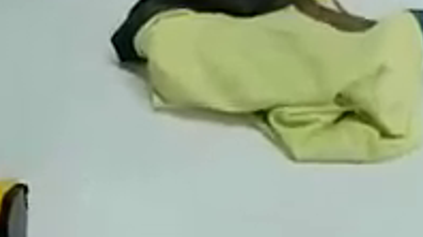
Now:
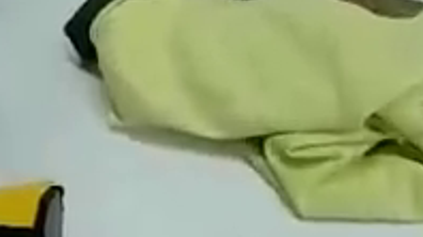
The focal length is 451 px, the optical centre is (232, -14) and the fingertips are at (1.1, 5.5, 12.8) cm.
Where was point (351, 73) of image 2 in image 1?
[322, 67]
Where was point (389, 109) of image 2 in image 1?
[348, 90]
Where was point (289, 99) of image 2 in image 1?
[282, 84]
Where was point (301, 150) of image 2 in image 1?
[293, 116]
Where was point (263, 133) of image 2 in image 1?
[266, 107]
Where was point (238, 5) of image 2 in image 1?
[241, 22]
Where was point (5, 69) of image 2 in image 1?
[57, 69]
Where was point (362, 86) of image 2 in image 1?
[330, 76]
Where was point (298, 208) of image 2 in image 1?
[292, 153]
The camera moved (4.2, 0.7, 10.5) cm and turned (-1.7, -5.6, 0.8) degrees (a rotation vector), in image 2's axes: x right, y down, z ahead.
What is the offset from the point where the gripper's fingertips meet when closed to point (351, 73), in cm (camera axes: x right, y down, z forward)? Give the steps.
Match in image 1: (322, 67)
Lens distortion: small
Without the rotation = (322, 67) rotated by (1.7, 5.6, -0.8) degrees = (369, 53)
Shift in y = 53 − 73 = -20 px
Pixels from centre = 53 − (-14) = 67 px
Depth = (focal length × move down − pixels from centre × move ahead) ÷ shift = (451 × 0.7 − 67 × 10.5) ÷ (-20) = (315.7 − 703.5) ÷ (-20) = -387.8 ÷ (-20) = 19.4 cm
Right of the camera ≈ 5.3 cm
Down from the camera ≈ 3.9 cm
From the fingertips = (right, down, depth) − fingertips = (5.3, 3.9, 19.4) − (1.1, 5.5, 12.8) = (4.2, -1.6, 6.6) cm
Would the fingertips close on that exact spot? no
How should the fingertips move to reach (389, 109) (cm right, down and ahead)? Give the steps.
Match in image 1: (348, 90)
Lens distortion: too large to triangulate
Estimated depth ≈ 18.2 cm
Right of the camera ≈ 6.8 cm
Down from the camera ≈ 5.4 cm
From the fingertips = (right, down, depth) − fingertips = (6.8, 5.4, 18.2) − (1.1, 5.5, 12.8) = (5.7, -0.1, 5.4) cm
Would the fingertips close on that exact spot? no
